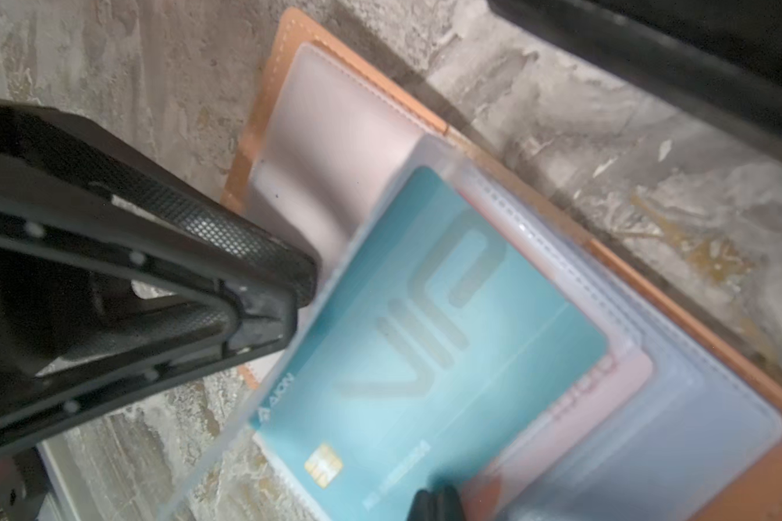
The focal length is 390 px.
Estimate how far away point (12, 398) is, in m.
0.08
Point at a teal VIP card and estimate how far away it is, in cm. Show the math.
Location: (444, 345)
Endpoints: (291, 472), (519, 253)
Apparent size = sqrt((519 - 291)^2 + (472 - 253)^2) = 316 px
True size: about 8.2 cm
Depth = focal length * true size / apparent size = 390 * 8.2 / 316 = 10.1 cm
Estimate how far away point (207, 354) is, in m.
0.09
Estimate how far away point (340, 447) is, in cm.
10.3
